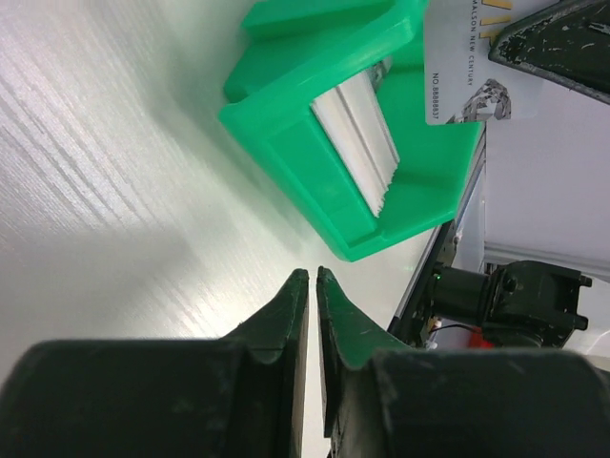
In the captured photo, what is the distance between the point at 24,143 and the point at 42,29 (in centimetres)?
3.1

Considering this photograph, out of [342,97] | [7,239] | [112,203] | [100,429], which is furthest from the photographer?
[342,97]

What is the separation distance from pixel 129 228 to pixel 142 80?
5.1 centimetres

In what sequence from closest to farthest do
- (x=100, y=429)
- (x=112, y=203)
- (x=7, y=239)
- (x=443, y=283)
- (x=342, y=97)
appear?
(x=100, y=429)
(x=7, y=239)
(x=112, y=203)
(x=342, y=97)
(x=443, y=283)

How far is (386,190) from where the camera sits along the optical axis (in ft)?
0.666

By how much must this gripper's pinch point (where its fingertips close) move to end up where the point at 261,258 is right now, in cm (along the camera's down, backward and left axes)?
(-0.4, -4.4, 2.6)

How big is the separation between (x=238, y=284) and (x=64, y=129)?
0.101 meters

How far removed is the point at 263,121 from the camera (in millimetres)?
130

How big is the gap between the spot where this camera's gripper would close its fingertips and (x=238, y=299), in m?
0.053

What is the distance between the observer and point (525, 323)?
367mm

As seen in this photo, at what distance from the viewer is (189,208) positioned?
0.493 feet

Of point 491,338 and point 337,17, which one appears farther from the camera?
point 491,338

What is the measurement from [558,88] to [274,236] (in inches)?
20.74

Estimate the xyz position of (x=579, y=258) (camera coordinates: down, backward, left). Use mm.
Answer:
(55, -717, -526)

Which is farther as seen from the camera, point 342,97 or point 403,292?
point 403,292

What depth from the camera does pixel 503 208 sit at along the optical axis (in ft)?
2.330

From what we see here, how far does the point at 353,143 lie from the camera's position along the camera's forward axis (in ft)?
0.526

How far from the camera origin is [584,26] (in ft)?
0.494

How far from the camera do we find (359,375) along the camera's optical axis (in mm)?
43

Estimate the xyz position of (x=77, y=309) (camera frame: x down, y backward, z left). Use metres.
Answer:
(0.026, -0.120, 0.076)

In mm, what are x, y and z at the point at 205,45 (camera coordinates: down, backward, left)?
(-72, -144, 41)

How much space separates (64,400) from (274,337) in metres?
0.051

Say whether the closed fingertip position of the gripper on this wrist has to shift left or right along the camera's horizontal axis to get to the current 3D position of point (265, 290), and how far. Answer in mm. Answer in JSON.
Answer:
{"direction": "left", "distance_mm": 25}

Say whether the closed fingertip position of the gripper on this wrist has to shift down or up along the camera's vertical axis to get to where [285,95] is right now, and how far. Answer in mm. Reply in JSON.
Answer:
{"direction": "up", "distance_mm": 64}

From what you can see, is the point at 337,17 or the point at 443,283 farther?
the point at 443,283

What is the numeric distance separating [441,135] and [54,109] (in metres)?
0.192

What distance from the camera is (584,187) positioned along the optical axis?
609 millimetres
